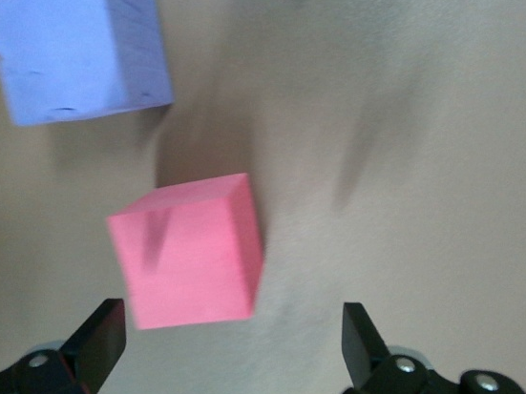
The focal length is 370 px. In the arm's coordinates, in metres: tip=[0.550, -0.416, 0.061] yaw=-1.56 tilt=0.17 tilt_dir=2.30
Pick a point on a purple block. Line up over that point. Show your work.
Purple block: pixel (73, 30)
Where the gripper would land: (238, 308)
Offset right in the picture ≈ -0.070 m
Offset up in the picture ≈ 0.128 m
Picture right, in the arm's axes = (cos(yaw), sin(yaw)) = (cos(-1.56), sin(-1.56)) = (0.011, -1.000)
Picture up, in the arm's axes = (-sin(yaw), cos(yaw)) = (1.000, 0.011)
Move = offset right * picture right + offset up * picture up = -0.070 * (0.011, -1.000) + 0.128 * (1.000, 0.011) = (0.127, 0.071) m
Goal = tip + move = (0.550, -0.416) + (0.127, 0.071) = (0.677, -0.345) m
Distance to move = sqrt(0.127^2 + 0.071^2) = 0.145 m
Lined up before the move (within 0.02 m)? 0.145 >= 0.02, so no
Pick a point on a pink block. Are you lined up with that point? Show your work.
Pink block: pixel (188, 244)
Where the gripper would land: (238, 308)
Offset right in the picture ≈ -0.023 m
Offset up in the picture ≈ 0.031 m
Picture right, in the arm's axes = (cos(yaw), sin(yaw)) = (cos(-1.56), sin(-1.56)) = (0.011, -1.000)
Picture up, in the arm's axes = (-sin(yaw), cos(yaw)) = (1.000, 0.011)
Move = offset right * picture right + offset up * picture up = -0.023 * (0.011, -1.000) + 0.031 * (1.000, 0.011) = (0.031, 0.023) m
Goal = tip + move = (0.550, -0.416) + (0.031, 0.023) = (0.581, -0.393) m
Distance to move = sqrt(0.031^2 + 0.023^2) = 0.039 m
Lined up (within 0.02 m)? 0.039 >= 0.02, so no
